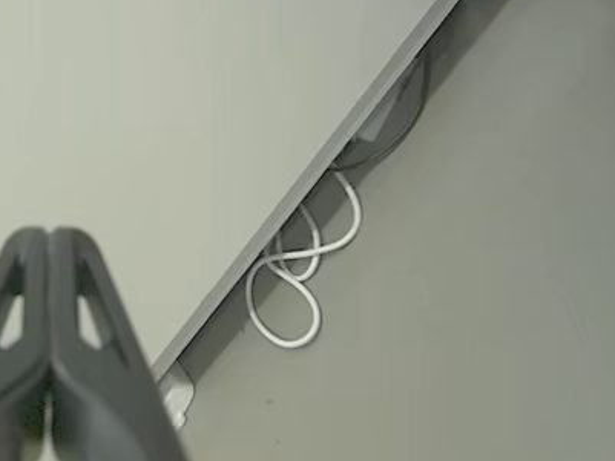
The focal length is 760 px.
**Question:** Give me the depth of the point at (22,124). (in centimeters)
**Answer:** 71.1 cm or so.

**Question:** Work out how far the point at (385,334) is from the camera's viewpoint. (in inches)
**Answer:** The camera is 31.3 in from the point at (385,334).

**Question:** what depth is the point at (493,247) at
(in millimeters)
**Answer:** I'd say 747 mm.

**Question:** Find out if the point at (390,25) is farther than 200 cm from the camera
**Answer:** no

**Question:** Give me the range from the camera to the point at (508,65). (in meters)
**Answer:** The camera is 0.815 m from the point at (508,65).

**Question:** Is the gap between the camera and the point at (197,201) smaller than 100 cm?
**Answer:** yes

